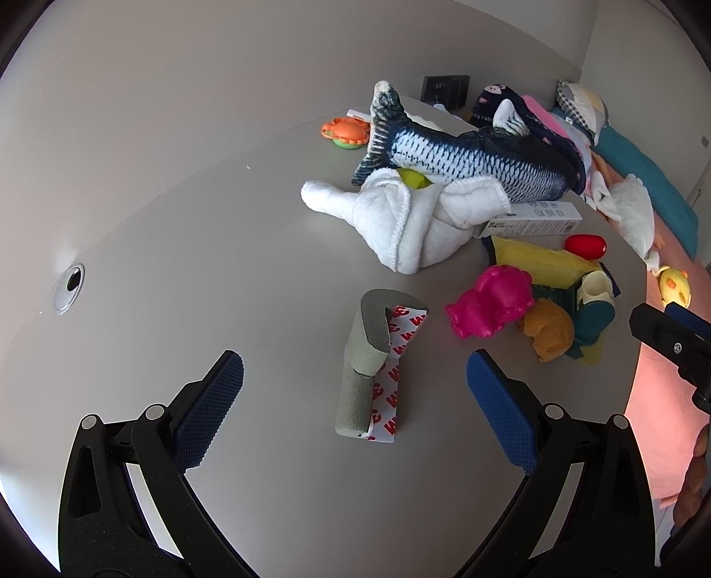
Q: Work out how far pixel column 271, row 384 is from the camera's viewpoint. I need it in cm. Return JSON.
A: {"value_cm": 15.4}
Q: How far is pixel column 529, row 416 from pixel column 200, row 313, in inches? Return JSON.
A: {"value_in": 7.9}
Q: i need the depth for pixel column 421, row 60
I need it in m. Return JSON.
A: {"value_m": 0.362}
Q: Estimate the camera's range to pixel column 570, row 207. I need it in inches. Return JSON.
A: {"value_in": 8.8}
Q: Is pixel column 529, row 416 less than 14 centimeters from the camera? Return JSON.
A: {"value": true}
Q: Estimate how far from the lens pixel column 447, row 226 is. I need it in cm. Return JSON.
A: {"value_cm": 17.2}
